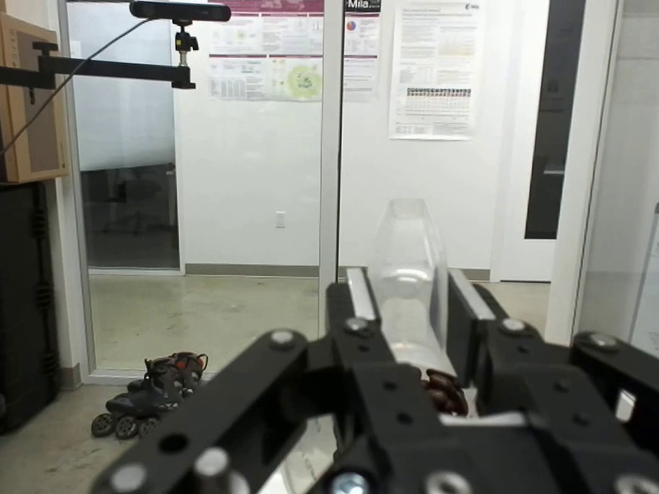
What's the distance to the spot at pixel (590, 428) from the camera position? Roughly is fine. 9 centimetres.
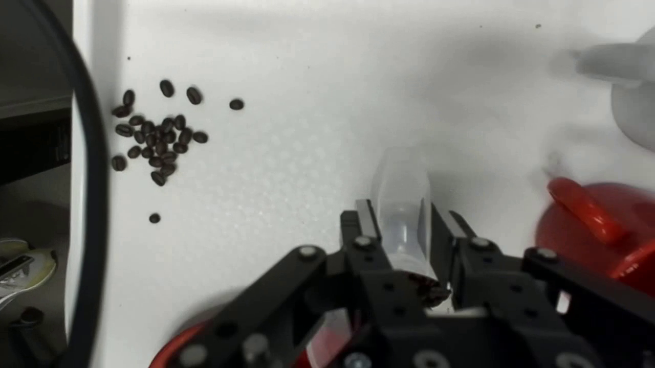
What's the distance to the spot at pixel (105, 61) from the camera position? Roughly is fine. 26 centimetres.
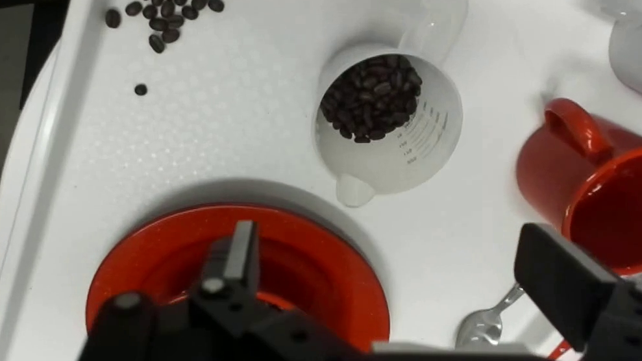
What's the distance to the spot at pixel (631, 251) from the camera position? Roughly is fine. 33 centimetres.
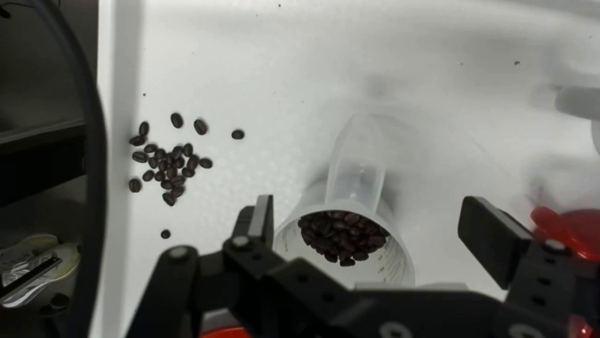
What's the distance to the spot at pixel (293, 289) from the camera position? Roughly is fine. 9 centimetres.
